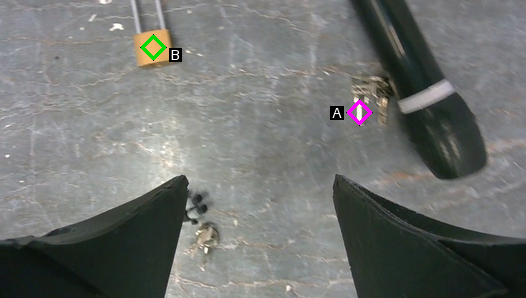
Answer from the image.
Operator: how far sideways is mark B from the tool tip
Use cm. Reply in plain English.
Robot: The left/right displacement of mark B relative to the tool tip is 8.7 centimetres to the left.
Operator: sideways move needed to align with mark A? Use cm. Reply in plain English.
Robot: To be in line with mark A, the fingertips should slide 8.5 centimetres to the right.
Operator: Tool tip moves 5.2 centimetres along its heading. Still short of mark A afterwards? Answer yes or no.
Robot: yes
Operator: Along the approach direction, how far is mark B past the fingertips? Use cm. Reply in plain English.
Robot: The along-axis distance from the fingertips to mark B works out to 11.9 centimetres.
